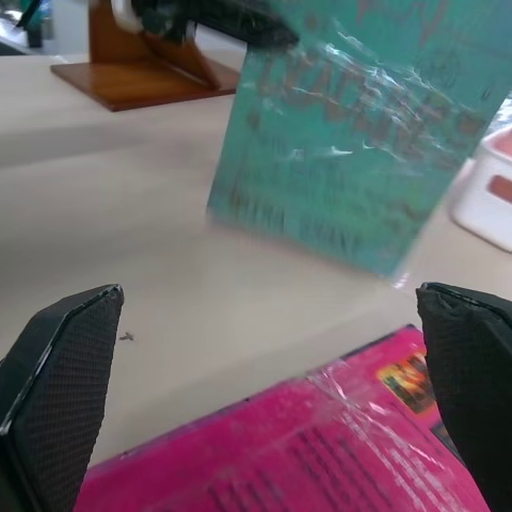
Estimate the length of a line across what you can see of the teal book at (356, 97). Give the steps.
Real size ≈ 15.2 cm
Edges: (246, 57), (478, 141)
Size in pixels = √((478 − 246)² + (141 − 57)²) = 247 px
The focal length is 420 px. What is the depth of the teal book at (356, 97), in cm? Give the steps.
Distance = focal length × real size / size in pixels = 420 × 15.2 / 247 = 25.8 cm
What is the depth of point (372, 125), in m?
0.264
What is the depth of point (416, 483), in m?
0.174
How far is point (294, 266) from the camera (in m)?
0.290
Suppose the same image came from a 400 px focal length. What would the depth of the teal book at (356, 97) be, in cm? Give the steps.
Distance = focal length × real size / size in pixels = 400 × 15.2 / 247 = 24.6 cm
